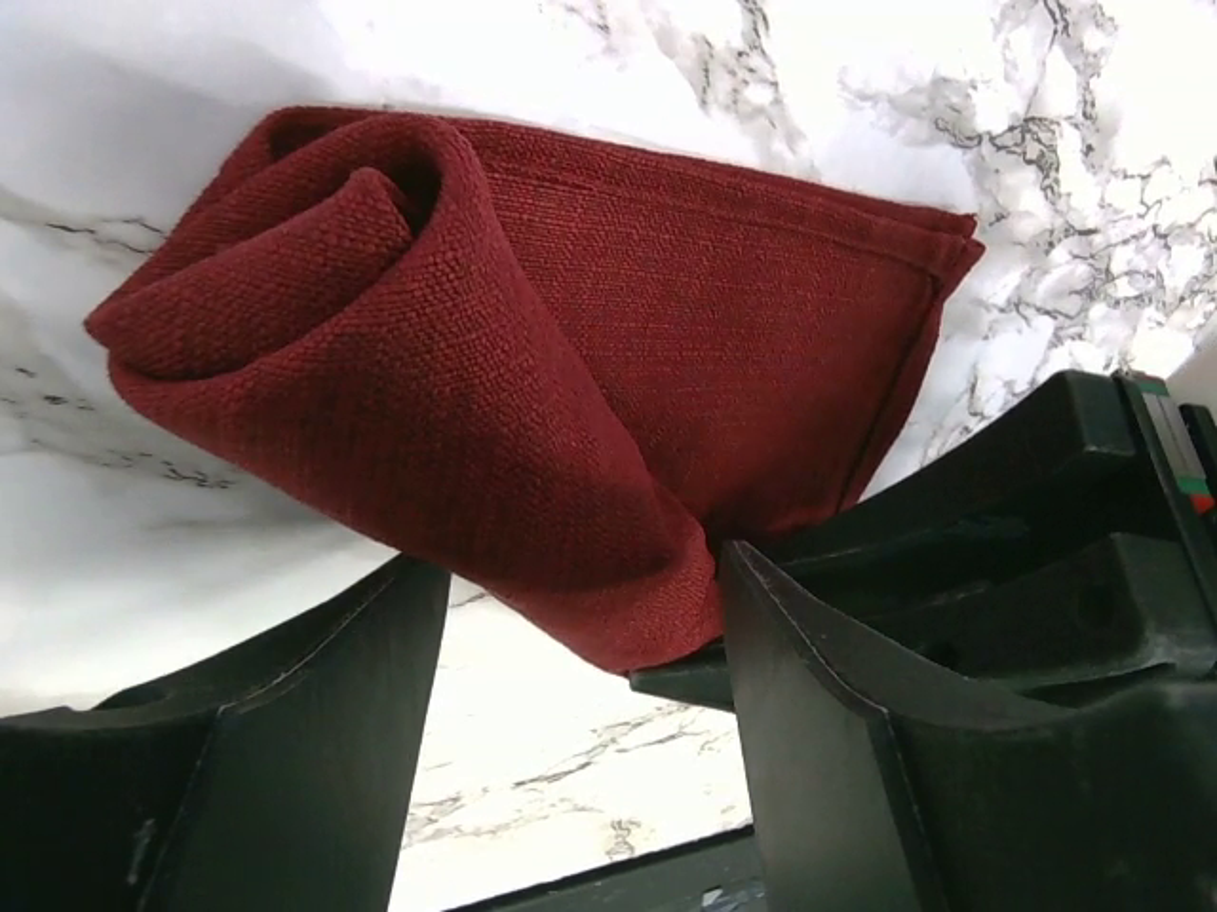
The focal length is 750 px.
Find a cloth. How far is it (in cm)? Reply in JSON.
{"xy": [556, 361], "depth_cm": 12.4}
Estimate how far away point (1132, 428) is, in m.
0.14
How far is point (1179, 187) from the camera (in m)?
0.25
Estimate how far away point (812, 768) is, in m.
0.08
